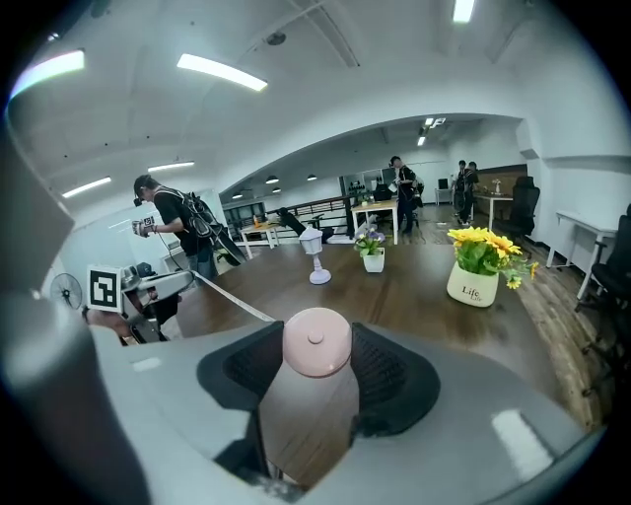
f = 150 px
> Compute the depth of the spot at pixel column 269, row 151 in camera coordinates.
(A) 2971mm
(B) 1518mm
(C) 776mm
A
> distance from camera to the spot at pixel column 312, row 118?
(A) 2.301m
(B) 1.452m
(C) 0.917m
A
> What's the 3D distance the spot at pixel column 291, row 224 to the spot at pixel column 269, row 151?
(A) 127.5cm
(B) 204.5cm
B
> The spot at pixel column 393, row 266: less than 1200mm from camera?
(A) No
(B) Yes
B
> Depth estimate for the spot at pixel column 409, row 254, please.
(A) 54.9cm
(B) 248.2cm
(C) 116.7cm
A
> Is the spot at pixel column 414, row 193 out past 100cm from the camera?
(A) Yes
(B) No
A
